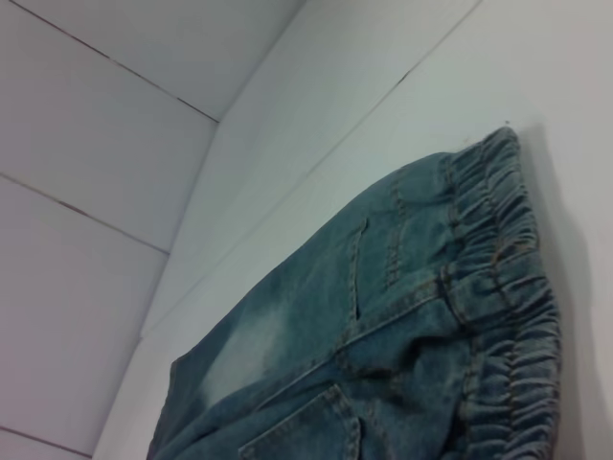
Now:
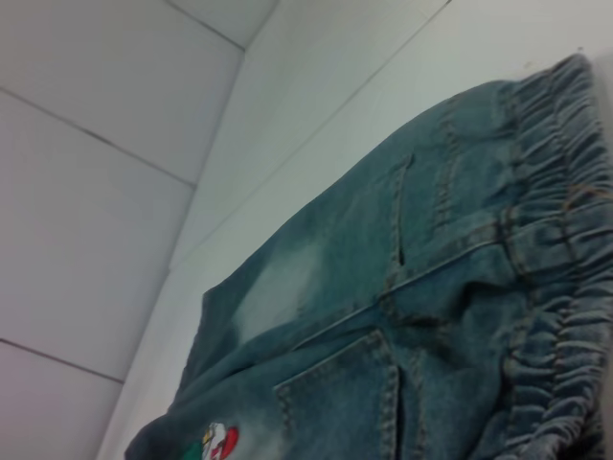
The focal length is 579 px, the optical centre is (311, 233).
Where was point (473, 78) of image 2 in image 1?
[420, 150]
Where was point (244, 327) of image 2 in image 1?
[212, 393]
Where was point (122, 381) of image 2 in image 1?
[90, 456]
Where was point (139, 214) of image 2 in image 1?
[109, 285]
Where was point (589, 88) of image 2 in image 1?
[514, 156]
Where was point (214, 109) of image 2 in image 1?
[186, 182]
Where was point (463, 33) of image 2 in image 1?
[411, 111]
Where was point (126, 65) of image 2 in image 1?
[101, 142]
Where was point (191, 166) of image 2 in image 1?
[163, 237]
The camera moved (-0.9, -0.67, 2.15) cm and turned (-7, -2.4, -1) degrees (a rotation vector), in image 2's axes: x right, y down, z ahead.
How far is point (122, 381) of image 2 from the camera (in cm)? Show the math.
Match in image 1: (90, 456)
Lens distortion: small
Without the rotation = (90, 456) rotated by (7, 2.4, 1) degrees = (122, 372)
Disparity in y = 372 − 381 = -9 px, too small to triangulate
Estimated depth ≈ 90.5 cm
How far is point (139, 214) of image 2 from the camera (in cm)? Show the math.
Match in image 1: (109, 285)
Lens distortion: small
Without the rotation = (109, 285) rotated by (7, 2.4, 1) degrees = (136, 211)
Disparity in x = 136 − 139 = -3 px, too small to triangulate
Estimated depth ≈ 100.5 cm
